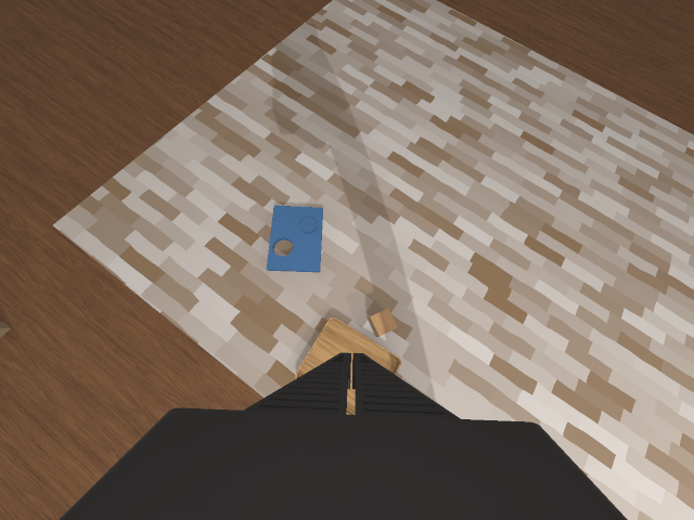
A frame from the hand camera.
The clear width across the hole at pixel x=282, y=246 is 33 millimetres.
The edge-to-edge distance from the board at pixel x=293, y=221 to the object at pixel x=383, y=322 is 106 millimetres.
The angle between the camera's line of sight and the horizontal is 72 degrees.
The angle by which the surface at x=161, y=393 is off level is 0 degrees.
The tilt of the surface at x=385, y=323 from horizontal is 0 degrees.
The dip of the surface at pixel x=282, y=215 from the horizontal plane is 0 degrees.
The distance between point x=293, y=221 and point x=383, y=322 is 224 millimetres.
